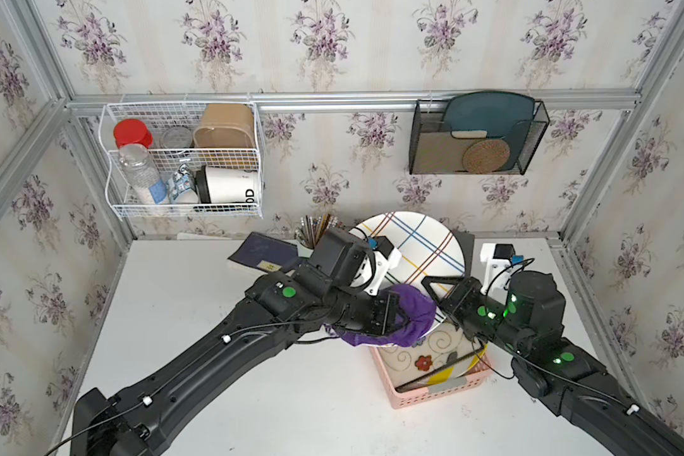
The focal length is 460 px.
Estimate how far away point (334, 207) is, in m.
1.208
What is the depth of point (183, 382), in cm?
45.9
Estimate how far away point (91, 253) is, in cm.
110.4
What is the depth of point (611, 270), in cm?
111.1
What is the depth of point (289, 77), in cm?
95.8
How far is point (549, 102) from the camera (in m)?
0.964
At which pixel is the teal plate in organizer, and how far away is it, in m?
(508, 117), 0.964 m
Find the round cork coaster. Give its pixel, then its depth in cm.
(483, 155), 98.7 cm
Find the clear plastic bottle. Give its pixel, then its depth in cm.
(133, 158), 86.8 cm
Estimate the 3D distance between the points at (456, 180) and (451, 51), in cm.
32.0
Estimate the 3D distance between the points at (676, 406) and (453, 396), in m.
0.437
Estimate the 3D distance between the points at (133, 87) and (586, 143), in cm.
100.9
